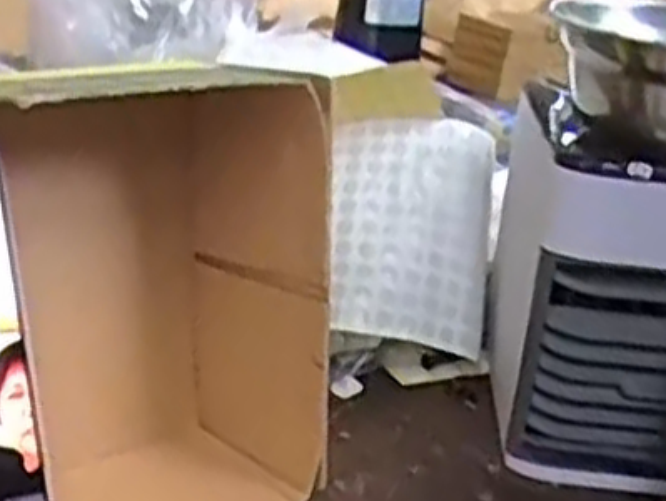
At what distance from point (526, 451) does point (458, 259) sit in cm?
12.3

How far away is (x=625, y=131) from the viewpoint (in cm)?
51.2

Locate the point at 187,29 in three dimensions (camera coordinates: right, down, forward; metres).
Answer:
(-0.123, -0.186, 0.943)

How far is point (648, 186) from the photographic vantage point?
0.487 m

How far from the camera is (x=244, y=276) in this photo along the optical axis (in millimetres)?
500

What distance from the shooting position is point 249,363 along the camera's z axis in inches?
19.99

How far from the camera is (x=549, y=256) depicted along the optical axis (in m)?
0.503

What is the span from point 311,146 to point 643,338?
189 millimetres

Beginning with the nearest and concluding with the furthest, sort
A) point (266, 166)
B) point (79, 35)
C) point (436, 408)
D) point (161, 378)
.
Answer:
point (266, 166) < point (161, 378) < point (436, 408) < point (79, 35)

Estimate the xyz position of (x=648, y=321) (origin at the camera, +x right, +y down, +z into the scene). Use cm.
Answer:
(14.5, 3.3, 51.8)

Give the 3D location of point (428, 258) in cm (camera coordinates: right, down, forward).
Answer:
(5.2, 0.4, 61.7)

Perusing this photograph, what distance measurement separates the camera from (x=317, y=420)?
18.84 inches

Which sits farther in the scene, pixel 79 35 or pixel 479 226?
pixel 79 35

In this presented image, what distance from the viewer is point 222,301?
514 millimetres

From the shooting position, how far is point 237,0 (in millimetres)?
836

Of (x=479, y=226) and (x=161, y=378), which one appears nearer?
(x=161, y=378)

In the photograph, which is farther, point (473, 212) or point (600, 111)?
point (473, 212)

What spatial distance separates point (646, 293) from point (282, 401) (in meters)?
0.172

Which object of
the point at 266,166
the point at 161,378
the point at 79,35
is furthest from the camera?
the point at 79,35

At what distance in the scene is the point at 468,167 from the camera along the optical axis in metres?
0.638

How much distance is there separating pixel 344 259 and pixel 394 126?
90 millimetres

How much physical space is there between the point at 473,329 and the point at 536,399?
0.098 metres

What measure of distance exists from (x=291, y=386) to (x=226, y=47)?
0.387 meters
